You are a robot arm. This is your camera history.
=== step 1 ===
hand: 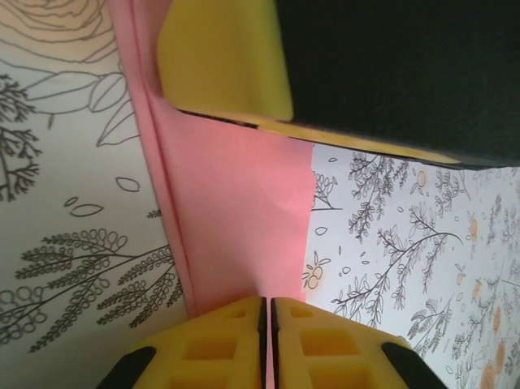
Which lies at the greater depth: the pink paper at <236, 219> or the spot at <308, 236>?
The spot at <308, 236> is further.
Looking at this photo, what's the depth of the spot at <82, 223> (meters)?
Its depth is about 0.067 m.
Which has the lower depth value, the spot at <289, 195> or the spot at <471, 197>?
The nearer one is the spot at <289, 195>.
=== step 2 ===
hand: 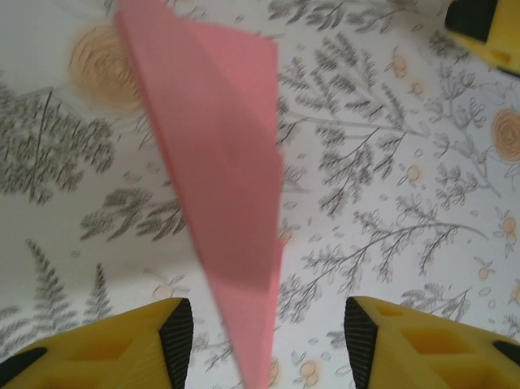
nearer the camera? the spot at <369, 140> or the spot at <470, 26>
The spot at <470, 26> is closest.
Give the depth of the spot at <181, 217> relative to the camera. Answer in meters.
That's 0.149 m.
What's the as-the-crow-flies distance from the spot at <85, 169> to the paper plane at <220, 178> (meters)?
Looks like 0.059 m.
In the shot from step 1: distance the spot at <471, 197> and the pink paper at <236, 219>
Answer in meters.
0.205 m or so.
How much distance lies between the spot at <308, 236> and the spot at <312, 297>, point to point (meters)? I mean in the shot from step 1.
About 0.023 m, straight-line.
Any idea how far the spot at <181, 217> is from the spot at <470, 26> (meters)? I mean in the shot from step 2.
Around 0.166 m, point to point.
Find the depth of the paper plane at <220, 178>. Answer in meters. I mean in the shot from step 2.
The depth is 0.155 m.
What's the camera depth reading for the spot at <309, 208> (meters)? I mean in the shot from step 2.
Estimated at 0.172 m.
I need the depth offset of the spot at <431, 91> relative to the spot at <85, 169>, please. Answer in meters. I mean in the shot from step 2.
That's about 0.069 m.
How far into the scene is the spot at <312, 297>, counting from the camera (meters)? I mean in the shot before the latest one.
Estimated at 0.115 m.
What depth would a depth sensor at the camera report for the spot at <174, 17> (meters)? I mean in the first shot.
About 0.061 m.
